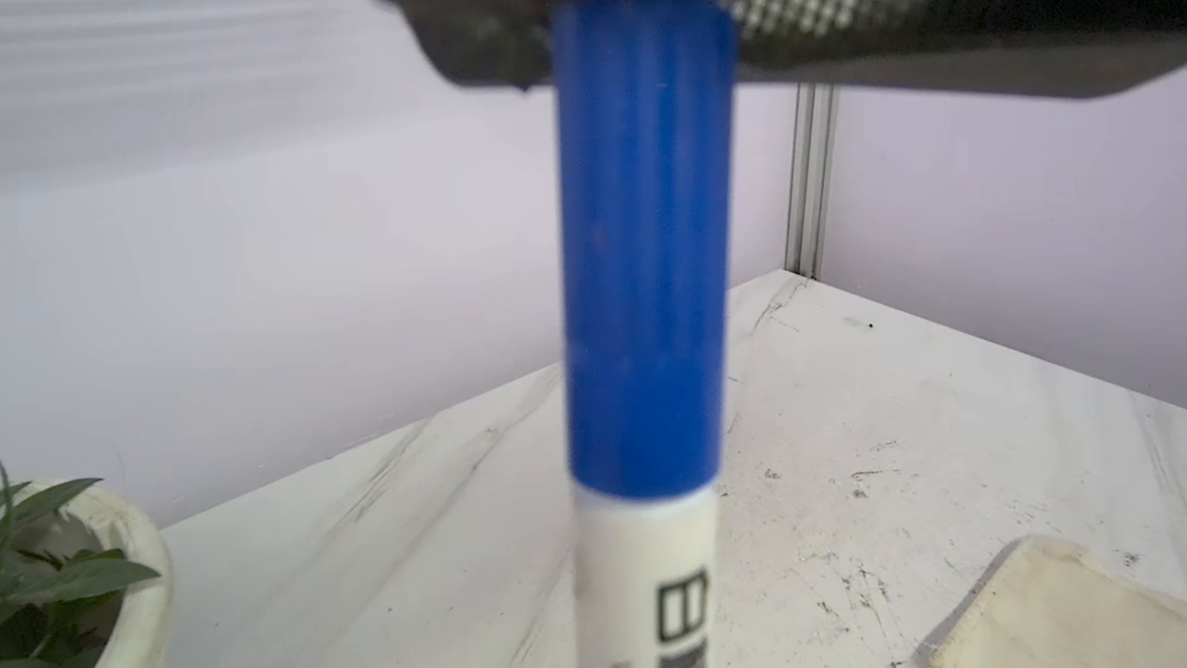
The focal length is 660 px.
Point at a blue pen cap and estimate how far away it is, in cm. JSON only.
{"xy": [641, 50], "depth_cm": 4.0}
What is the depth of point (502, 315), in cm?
53.4
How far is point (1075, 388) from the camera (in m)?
0.51
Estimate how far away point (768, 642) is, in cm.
32.2
